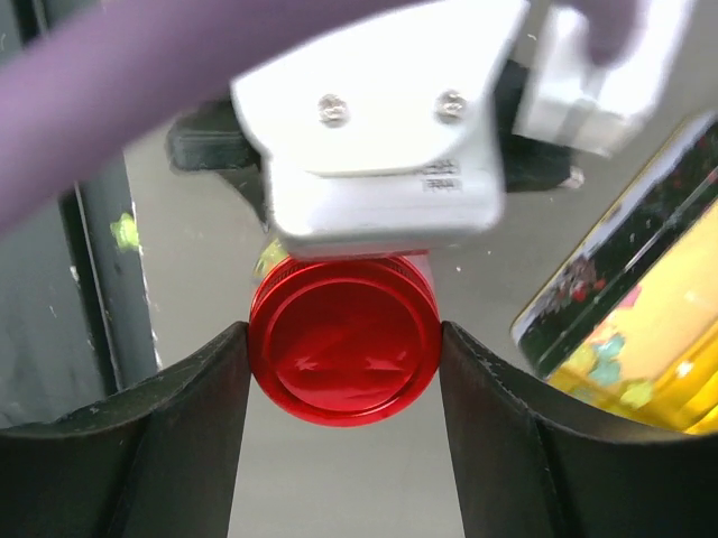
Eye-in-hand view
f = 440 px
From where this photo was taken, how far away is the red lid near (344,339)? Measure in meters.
0.14 meters.
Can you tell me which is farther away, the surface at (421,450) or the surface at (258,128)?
The surface at (421,450).
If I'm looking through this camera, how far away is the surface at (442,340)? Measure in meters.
0.14 meters.
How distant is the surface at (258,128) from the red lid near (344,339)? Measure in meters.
0.08 meters.
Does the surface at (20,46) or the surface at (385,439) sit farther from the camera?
The surface at (385,439).
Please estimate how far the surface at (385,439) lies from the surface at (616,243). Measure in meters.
0.21 meters.
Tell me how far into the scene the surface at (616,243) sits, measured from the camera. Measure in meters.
0.24 meters.
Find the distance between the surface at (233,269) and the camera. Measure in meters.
0.27 meters.
